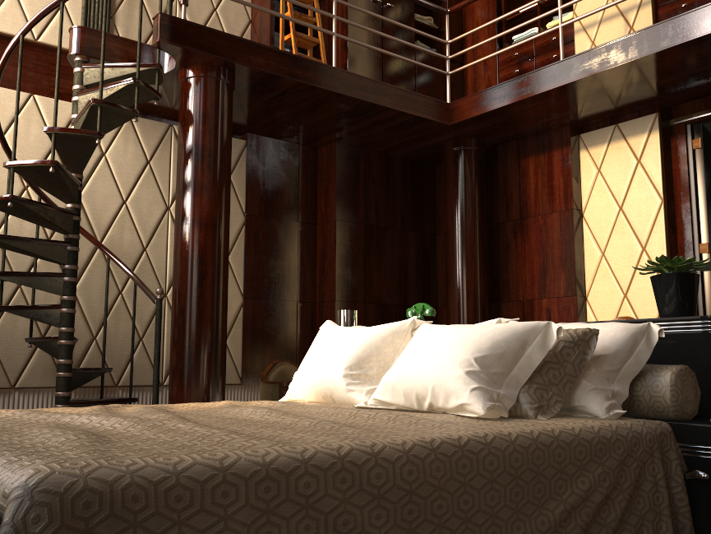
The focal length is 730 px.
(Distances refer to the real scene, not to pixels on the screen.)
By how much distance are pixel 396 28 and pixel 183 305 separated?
3082 millimetres

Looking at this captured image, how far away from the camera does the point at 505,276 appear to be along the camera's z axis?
5505mm

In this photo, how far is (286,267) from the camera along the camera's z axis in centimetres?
543

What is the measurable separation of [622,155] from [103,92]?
3.32 meters

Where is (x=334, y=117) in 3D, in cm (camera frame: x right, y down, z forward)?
(-14, -103, 502)

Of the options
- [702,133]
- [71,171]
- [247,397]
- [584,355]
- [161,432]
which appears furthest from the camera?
[247,397]

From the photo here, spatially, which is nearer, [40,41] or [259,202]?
[40,41]

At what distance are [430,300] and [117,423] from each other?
456 cm

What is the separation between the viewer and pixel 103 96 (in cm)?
391

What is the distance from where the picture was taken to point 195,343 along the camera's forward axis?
154 inches

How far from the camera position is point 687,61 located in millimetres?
4090

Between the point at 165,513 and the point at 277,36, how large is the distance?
5.10 metres

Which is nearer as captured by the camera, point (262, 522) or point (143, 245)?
point (262, 522)

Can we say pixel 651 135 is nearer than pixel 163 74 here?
No

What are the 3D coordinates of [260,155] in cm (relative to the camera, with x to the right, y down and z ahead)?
(-71, -82, 539)

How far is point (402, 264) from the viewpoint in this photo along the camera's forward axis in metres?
5.85

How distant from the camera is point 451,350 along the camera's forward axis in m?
1.96

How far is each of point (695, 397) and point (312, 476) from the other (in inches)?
53.6

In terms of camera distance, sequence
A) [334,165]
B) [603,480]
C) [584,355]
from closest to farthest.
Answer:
[603,480] < [584,355] < [334,165]

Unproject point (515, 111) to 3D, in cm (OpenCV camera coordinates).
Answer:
(108, -105, 490)

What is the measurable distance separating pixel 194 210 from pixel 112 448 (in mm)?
2938

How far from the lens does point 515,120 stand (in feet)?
16.7

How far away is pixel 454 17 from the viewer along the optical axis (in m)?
6.23
